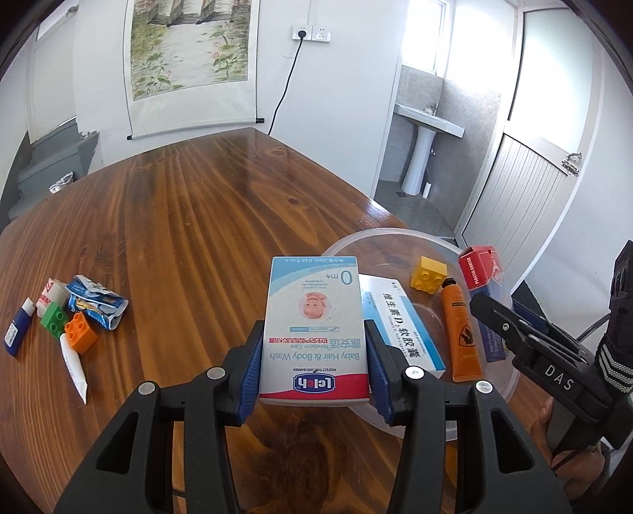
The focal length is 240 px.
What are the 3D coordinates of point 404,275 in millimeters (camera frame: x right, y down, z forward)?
(105, 13, 263)

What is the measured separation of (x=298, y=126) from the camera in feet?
3.396

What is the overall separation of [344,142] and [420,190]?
49.89 inches

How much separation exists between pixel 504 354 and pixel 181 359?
0.257m

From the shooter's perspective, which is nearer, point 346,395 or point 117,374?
point 346,395

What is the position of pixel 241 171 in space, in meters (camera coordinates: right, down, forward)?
(-0.134, -0.175, 0.422)

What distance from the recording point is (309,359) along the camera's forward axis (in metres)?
0.095

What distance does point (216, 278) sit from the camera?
23.8 cm

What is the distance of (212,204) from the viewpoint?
33.5 cm

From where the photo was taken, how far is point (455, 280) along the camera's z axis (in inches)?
10.01

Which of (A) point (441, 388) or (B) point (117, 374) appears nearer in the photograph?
(A) point (441, 388)

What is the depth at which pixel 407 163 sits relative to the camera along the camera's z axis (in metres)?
2.017

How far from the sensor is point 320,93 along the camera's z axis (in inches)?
36.33

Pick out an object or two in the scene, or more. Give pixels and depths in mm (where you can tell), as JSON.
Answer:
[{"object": "white tube", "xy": [75, 370]}, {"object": "crumpled blue wrapper", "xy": [97, 303]}, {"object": "yellow toy brick", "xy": [429, 275], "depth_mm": 232}, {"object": "clear round plastic bowl", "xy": [348, 245]}, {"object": "green brick", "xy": [55, 320]}, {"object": "orange brick", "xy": [81, 332]}]

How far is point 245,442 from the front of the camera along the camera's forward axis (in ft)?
0.440

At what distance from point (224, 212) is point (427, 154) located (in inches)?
79.83

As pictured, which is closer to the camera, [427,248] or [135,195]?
[427,248]

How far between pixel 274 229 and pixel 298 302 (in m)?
0.207
